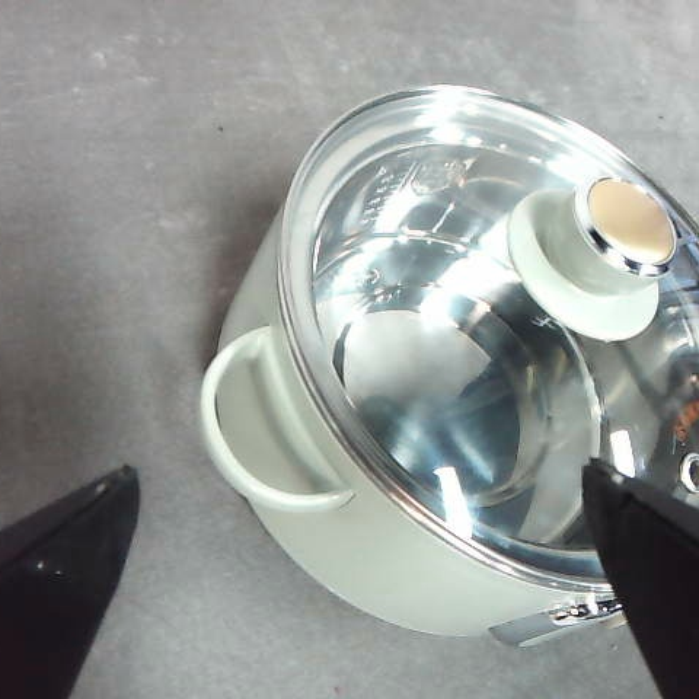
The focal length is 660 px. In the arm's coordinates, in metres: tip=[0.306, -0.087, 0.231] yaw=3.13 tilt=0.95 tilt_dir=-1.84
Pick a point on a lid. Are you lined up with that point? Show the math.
Lid: pixel (526, 335)
Spot straight below the gripper: (207, 643)
Gap right in the image ≈ 0.171 m
Gap up in the image ≈ 0.178 m
Image right, in the arm's axes = (cos(yaw), sin(yaw)) = (cos(3.13), sin(3.13)) = (-1.000, 0.012)
Image up, in the arm's axes = (-sin(yaw), cos(yaw)) = (-0.012, -1.000)
Move = gap right × image right + gap up × image up = 0.171 × (-1.000, 0.012) + 0.178 × (-0.012, -1.000) = (-0.173, -0.176) m
Target = tip + move = (0.306, -0.087) + (-0.173, -0.176) = (0.133, -0.263) m
Distance to move = √((-0.173)² + (-0.176)²) = 0.247 m
Lined up (within 0.02 m)? 0.247 ≥ 0.02, so no
